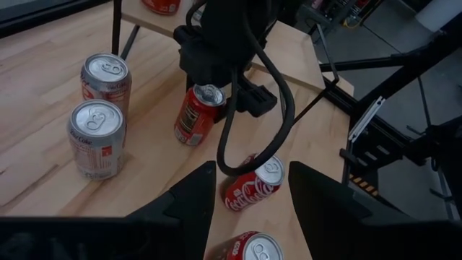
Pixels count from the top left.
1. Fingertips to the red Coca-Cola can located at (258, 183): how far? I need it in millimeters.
226
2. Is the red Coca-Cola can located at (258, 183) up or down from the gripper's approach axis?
down
